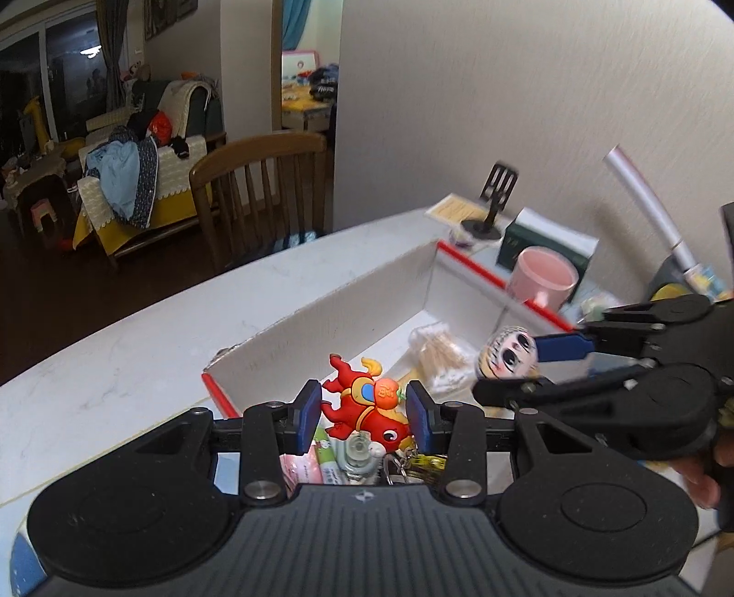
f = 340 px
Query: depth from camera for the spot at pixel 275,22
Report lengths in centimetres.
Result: The spot at pixel 275,22 lies at roughly 135.2 centimetres from the camera.
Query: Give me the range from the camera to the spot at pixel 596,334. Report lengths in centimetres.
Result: In camera coordinates, the spot at pixel 596,334 has a depth of 17.8 centimetres.
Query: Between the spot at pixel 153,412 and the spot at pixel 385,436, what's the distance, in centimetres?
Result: A string stretched from the spot at pixel 153,412 to the spot at pixel 385,436 would measure 29.4 centimetres.
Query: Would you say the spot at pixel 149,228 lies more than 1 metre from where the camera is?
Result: Yes
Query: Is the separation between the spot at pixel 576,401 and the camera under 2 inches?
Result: No
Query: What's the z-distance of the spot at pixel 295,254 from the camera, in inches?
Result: The distance between the lens and the spot at pixel 295,254 is 20.3 inches.
